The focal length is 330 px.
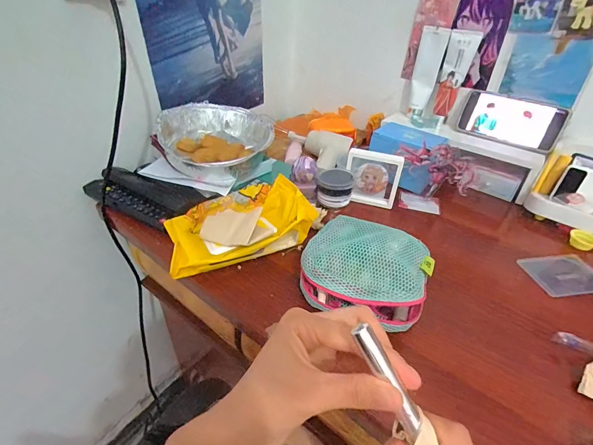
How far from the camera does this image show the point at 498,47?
0.583 meters

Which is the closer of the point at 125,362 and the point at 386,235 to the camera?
the point at 386,235

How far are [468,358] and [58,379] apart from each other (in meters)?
0.787

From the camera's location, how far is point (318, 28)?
2.507ft

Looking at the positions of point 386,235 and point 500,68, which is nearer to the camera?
point 386,235

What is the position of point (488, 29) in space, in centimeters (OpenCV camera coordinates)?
(33.9, -34.1, 58.1)

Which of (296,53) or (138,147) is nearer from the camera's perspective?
(138,147)

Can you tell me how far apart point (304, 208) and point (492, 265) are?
0.480 metres

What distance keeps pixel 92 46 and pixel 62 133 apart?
0.146m

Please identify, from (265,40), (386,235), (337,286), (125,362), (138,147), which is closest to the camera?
(337,286)

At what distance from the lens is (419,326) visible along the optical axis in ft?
1.420

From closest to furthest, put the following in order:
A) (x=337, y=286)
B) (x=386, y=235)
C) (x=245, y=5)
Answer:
(x=337, y=286) < (x=386, y=235) < (x=245, y=5)

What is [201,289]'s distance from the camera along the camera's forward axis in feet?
1.405

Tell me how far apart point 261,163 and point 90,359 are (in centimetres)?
60.0

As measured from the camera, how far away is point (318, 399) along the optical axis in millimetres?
186

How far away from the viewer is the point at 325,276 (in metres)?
0.371

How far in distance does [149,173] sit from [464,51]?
23.29 inches

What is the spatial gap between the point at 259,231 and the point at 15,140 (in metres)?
0.318

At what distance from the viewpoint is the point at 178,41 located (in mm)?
558

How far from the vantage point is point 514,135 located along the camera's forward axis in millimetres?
606

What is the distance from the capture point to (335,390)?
184mm

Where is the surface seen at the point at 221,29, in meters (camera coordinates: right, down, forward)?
(-0.141, -0.365, 0.623)

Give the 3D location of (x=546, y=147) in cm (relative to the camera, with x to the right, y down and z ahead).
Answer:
(44.4, -13.4, 58.6)
